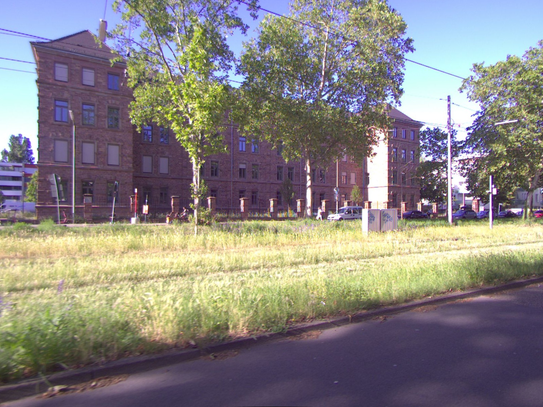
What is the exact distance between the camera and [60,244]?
10.3m

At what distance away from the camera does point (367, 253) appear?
9.68 meters

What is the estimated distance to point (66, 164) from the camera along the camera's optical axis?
33300 millimetres

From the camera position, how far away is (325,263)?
7942 mm

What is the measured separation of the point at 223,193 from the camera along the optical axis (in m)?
47.5

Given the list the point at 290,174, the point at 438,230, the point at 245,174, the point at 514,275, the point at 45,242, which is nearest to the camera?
the point at 514,275

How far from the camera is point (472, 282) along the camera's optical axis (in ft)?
19.9

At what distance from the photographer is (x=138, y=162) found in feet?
138

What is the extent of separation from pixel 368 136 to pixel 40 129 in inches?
1237

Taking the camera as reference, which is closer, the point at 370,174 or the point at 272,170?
the point at 272,170

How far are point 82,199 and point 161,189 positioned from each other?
10.8 meters

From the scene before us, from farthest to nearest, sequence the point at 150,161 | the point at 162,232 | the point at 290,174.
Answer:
1. the point at 290,174
2. the point at 150,161
3. the point at 162,232

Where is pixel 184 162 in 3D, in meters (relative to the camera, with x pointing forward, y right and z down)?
(44.78, -11.56, -5.21)

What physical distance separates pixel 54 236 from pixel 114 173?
2626 cm

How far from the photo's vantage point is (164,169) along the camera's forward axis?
4363cm

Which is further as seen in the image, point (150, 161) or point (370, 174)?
point (370, 174)

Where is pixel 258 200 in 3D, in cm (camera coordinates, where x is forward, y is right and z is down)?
(5053, -192, -47)

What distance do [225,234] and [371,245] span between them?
5.38 metres

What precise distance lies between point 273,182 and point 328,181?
1094 centimetres

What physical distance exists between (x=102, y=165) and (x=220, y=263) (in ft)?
105

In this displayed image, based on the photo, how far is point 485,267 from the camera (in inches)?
258

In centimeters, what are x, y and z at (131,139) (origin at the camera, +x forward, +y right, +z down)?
(4149, -1726, -764)
